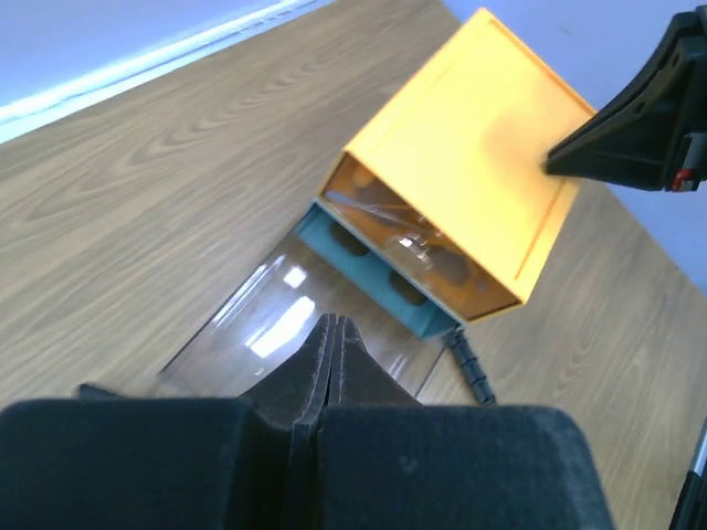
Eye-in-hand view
**Question:** How much distance separates the camera from the hammer handle at pixel x=474, y=370 in centimetres?
**Answer:** 42.4

**Question:** Which is more close to camera, the spot at x=190, y=387 or the spot at x=345, y=279?
**Answer:** spot at x=190, y=387

**Question:** Who's farther from the camera here, the spot at x=218, y=380 or the spot at x=653, y=130?
**Answer:** spot at x=218, y=380

**Question:** How far does the camera sit from the toolbox at pixel x=463, y=178 in centimetres?
**Answer:** 31.7

